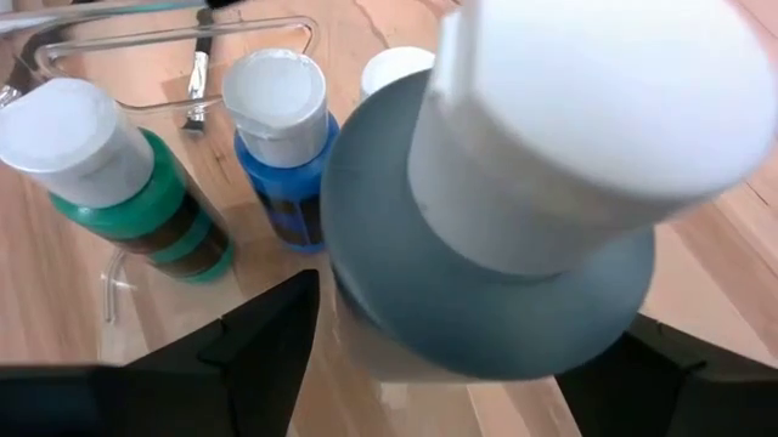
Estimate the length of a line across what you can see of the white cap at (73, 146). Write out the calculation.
Real size ≈ 2.6 cm
Edges: (46, 189), (106, 95)
Size in pixels = √((106 - 46)² + (189 - 95)²) = 112 px
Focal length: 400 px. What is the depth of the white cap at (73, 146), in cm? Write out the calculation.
Depth = focal length × real size / size in pixels = 400 × 2.6 / 112 = 9.3 cm
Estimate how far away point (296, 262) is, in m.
0.191
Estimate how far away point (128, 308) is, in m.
0.175
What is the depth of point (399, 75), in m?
0.102
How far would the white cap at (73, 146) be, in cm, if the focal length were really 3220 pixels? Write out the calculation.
Depth = focal length × real size / size in pixels = 3220 × 2.6 / 112 = 74.8 cm
